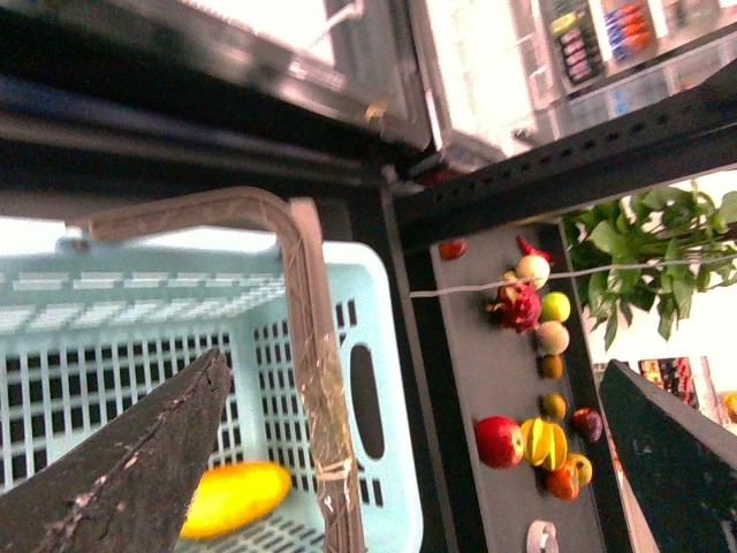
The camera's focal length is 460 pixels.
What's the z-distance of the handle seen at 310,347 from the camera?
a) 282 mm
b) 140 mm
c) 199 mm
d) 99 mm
c
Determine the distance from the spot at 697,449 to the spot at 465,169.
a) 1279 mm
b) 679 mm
b
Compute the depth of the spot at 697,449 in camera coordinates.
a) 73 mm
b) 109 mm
a
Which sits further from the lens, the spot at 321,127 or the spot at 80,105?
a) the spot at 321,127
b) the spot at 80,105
a
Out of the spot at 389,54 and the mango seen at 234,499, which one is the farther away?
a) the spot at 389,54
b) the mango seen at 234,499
a
